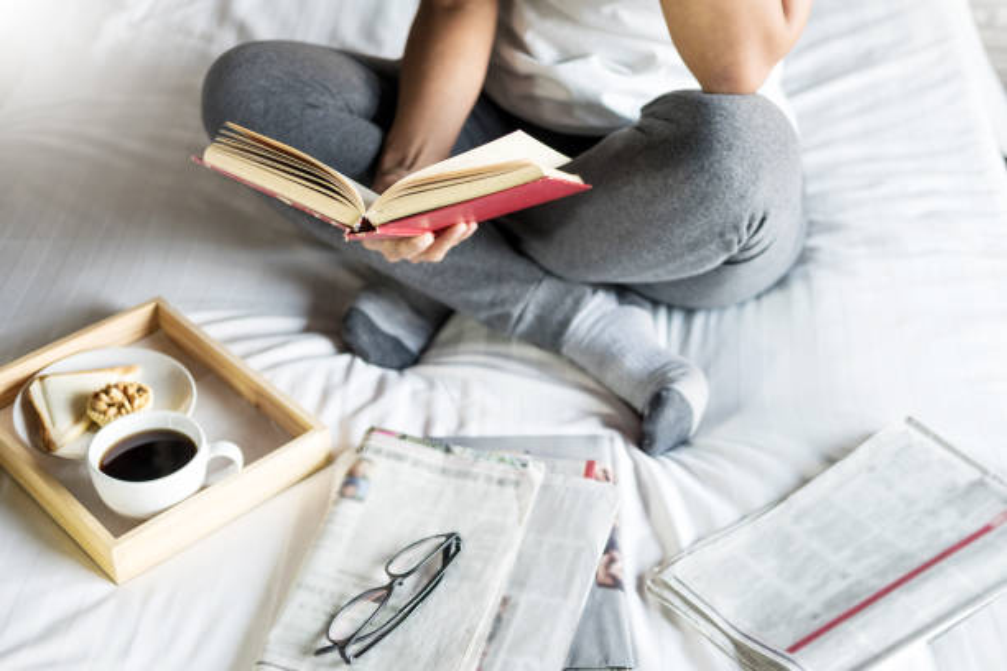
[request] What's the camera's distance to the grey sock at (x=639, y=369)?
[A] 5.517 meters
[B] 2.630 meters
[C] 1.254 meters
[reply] [C] 1.254 meters
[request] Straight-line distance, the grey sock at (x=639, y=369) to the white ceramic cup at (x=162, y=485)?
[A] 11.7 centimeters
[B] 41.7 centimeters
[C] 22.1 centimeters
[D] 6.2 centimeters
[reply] [B] 41.7 centimeters
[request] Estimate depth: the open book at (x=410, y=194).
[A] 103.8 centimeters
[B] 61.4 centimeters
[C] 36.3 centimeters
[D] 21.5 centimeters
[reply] [A] 103.8 centimeters
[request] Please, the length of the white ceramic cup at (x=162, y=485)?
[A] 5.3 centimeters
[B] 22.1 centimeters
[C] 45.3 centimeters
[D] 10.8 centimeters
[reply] [D] 10.8 centimeters
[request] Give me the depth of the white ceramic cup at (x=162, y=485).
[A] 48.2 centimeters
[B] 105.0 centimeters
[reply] [B] 105.0 centimeters
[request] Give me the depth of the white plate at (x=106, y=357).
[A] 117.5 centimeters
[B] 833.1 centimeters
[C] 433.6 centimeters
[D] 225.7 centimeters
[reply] [A] 117.5 centimeters
